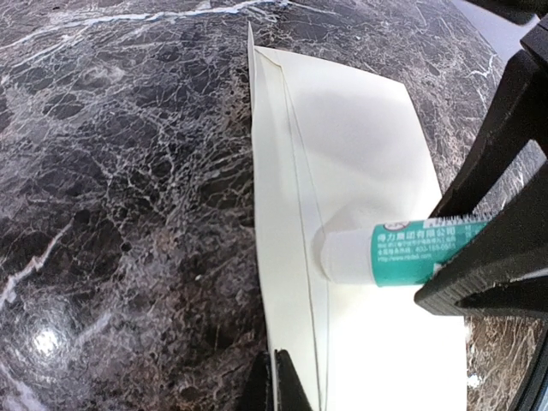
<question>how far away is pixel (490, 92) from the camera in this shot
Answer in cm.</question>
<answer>Depth: 24.2 cm.</answer>
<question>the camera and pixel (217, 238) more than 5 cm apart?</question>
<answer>Yes.</answer>
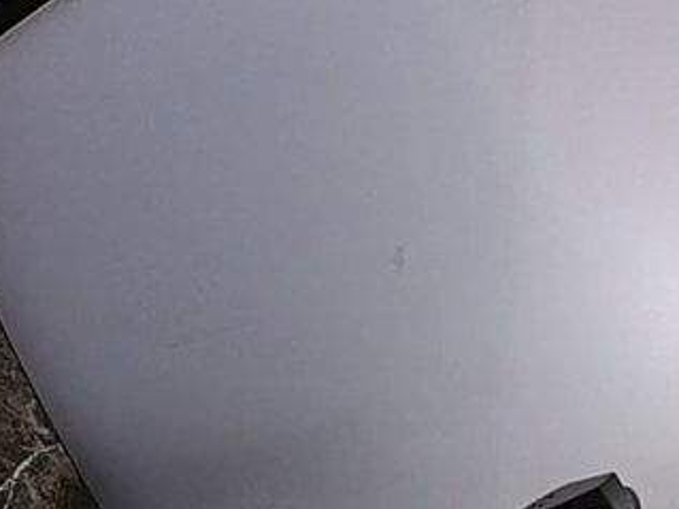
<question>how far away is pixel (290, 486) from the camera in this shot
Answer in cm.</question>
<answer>Depth: 73.9 cm.</answer>
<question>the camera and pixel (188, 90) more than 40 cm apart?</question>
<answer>Yes.</answer>
